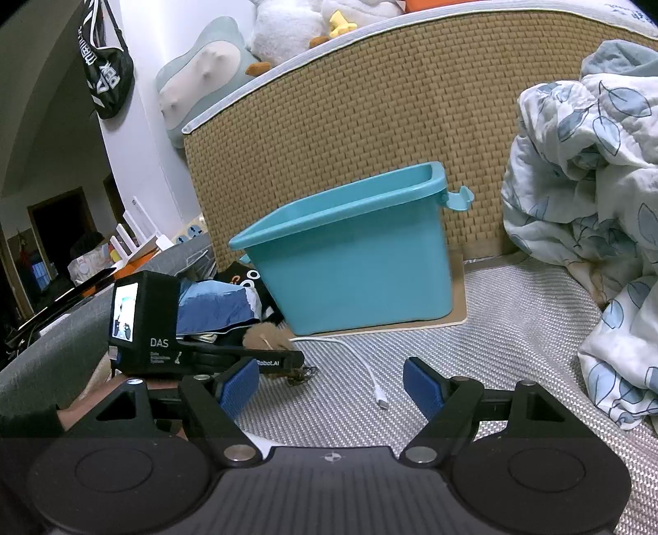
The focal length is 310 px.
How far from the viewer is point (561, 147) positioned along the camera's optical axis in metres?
0.185

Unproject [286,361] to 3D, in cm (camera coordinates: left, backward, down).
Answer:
(3.7, -26.2, 6.1)

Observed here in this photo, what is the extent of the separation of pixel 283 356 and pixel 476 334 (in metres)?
0.190

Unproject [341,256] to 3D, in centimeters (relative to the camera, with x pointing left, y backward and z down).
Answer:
(-1.3, -32.5, -3.8)

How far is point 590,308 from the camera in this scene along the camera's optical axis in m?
0.213

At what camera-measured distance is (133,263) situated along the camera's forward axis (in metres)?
0.642

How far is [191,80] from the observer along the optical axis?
552 millimetres

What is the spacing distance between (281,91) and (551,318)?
0.559 m

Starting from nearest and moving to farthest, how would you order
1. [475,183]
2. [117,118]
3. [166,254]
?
[475,183] → [166,254] → [117,118]

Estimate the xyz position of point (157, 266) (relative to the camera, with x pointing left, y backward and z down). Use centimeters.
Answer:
(32.9, -52.3, -4.8)

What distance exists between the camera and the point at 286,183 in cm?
54.9

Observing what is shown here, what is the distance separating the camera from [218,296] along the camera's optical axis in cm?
49.8

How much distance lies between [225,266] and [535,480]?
0.696 meters

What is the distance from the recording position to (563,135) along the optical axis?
173 millimetres

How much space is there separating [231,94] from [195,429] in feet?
2.093

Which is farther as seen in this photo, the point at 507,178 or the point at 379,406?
the point at 507,178

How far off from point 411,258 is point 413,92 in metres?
0.313

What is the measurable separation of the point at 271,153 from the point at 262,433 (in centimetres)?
48.2

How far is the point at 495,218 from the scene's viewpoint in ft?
1.357

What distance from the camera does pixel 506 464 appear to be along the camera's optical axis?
47mm

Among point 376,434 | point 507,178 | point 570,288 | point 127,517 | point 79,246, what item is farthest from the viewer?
point 79,246

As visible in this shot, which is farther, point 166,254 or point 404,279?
point 166,254
